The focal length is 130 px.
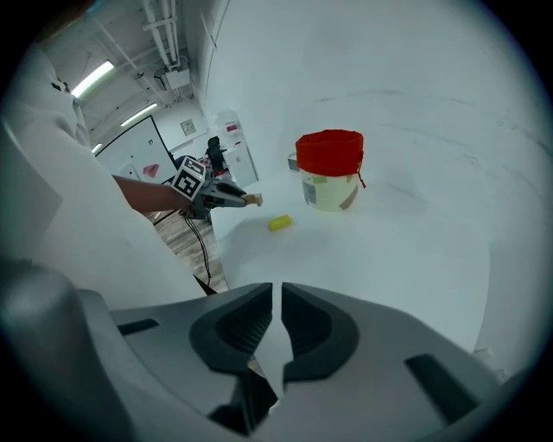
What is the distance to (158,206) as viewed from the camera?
0.29 metres

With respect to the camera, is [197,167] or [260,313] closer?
[260,313]

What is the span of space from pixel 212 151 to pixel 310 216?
2381 mm

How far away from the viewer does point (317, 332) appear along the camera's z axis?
0.213 ft

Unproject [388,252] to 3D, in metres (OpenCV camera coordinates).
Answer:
(0.242, 0.069, 0.222)

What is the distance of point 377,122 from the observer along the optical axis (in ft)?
0.97

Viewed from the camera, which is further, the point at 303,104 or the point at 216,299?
the point at 303,104

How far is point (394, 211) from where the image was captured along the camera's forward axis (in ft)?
0.95

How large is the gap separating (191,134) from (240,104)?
12.530 ft

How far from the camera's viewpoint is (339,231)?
0.30m

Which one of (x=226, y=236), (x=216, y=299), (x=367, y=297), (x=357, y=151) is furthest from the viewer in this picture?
(x=226, y=236)

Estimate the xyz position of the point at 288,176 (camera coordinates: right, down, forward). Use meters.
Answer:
(0.064, -0.212, 0.612)

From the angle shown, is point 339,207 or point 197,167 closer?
point 197,167

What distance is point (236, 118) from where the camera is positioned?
128.6cm

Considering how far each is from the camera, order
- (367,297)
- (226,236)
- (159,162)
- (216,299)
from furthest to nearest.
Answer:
1. (159,162)
2. (226,236)
3. (367,297)
4. (216,299)

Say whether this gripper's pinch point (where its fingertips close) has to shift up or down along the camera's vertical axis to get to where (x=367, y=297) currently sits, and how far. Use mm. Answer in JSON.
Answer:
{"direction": "down", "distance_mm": 83}

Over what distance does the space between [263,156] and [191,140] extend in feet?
13.05

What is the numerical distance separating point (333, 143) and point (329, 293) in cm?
28.9

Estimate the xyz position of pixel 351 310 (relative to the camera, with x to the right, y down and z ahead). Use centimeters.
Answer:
(4.4, 5.3, 6.0)

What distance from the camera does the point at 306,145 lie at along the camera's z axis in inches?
11.14

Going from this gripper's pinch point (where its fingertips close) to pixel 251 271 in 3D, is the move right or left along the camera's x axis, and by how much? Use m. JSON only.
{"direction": "left", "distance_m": 0.048}

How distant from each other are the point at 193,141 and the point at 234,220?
4741 millimetres

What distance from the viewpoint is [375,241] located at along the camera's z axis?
0.825 feet

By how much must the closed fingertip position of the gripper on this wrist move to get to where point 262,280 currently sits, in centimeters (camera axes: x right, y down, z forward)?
(-2.0, 7.7, 15.5)

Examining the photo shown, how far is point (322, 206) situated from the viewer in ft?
1.20

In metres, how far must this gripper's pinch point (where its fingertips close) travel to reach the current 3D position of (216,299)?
0.05

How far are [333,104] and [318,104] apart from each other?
0.266 ft
